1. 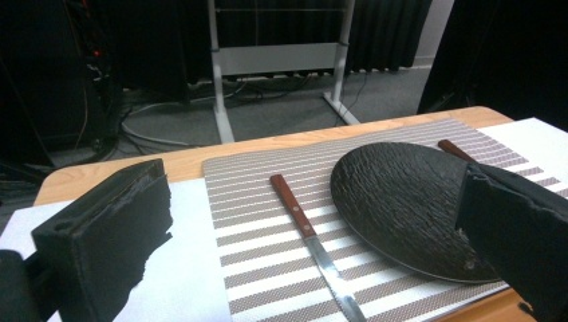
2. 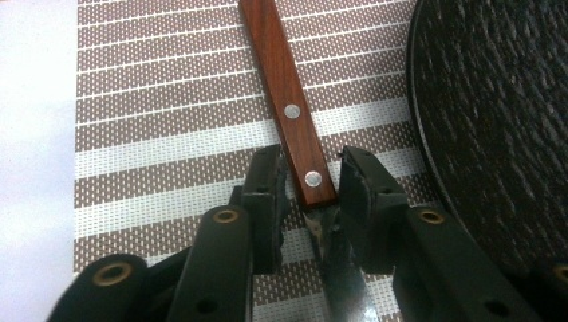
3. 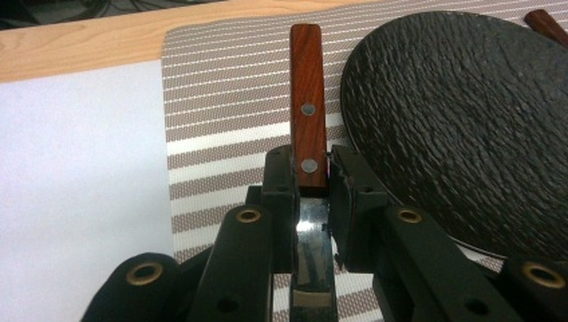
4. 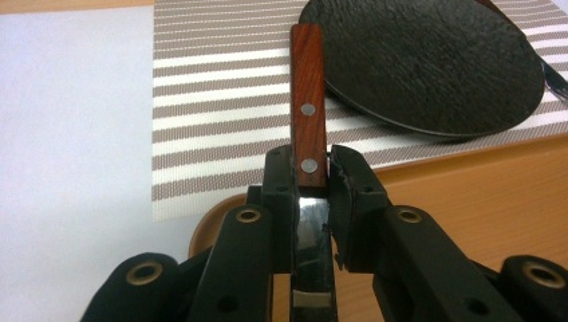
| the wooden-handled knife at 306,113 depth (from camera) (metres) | 0.10 |
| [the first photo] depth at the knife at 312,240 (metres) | 0.29 |
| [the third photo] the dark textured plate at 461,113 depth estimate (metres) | 0.22 |
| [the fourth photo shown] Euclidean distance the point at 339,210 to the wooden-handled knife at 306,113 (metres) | 0.04 |
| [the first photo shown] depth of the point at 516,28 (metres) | 1.10 |
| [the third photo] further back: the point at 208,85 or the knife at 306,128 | point at 208,85 |
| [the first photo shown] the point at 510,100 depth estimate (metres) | 1.17 |
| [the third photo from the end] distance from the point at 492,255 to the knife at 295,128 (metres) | 0.07 |
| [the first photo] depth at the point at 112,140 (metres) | 1.45 |
